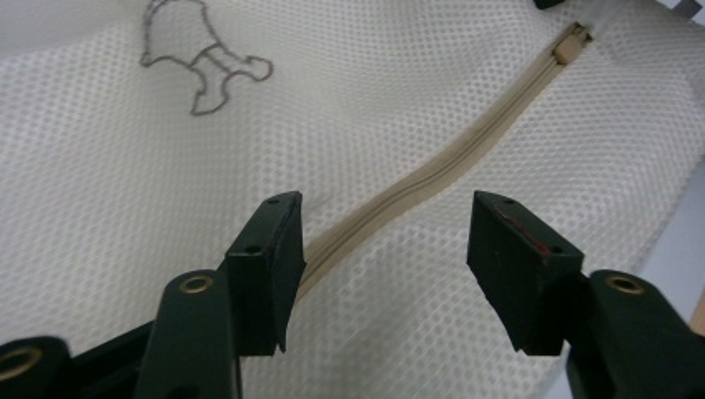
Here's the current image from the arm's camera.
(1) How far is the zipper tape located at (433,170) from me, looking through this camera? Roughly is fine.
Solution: 17 centimeters
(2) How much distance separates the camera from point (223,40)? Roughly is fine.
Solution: 19 centimeters
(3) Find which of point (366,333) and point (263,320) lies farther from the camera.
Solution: point (366,333)
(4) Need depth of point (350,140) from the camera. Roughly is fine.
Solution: 18 centimeters
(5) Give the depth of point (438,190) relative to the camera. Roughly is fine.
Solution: 17 centimeters
